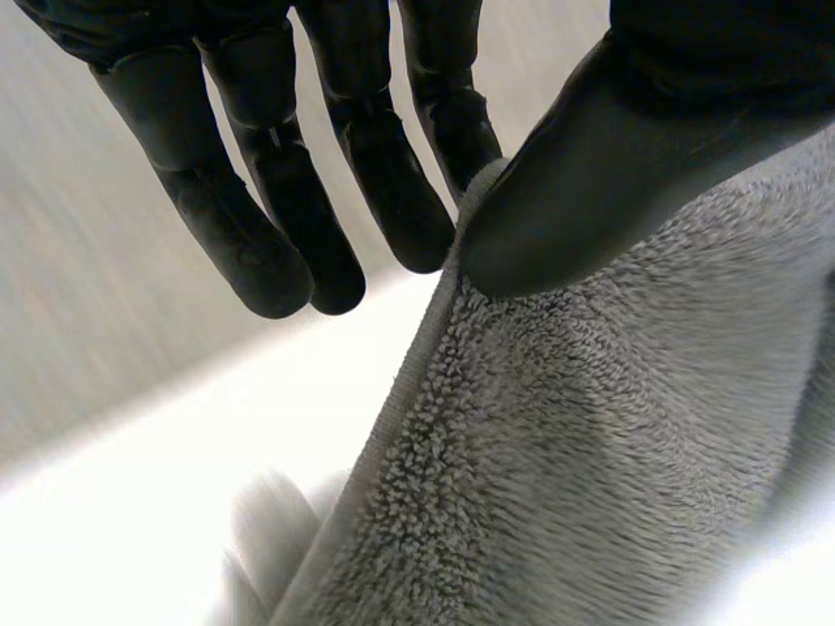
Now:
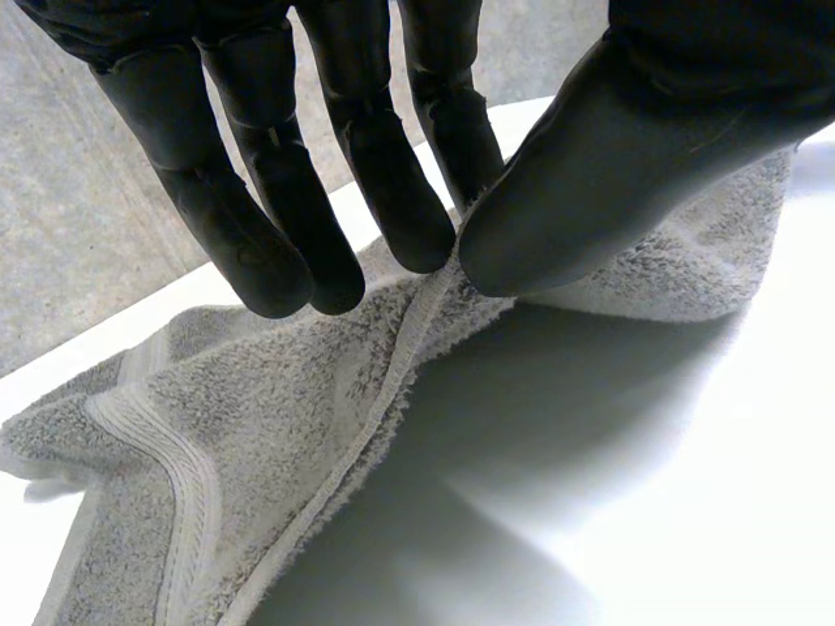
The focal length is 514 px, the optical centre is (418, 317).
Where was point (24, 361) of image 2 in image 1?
[199, 376]
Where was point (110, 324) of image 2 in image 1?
[281, 346]
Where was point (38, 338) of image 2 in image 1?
[214, 354]
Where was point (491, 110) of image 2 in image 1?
hidden
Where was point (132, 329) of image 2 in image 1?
[306, 356]
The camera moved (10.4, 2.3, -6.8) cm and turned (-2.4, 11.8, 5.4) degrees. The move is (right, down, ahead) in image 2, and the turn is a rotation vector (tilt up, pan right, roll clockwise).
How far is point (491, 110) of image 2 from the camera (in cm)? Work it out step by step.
In image 1: hidden, so can't triangulate
Depth ≈ 98.9 cm
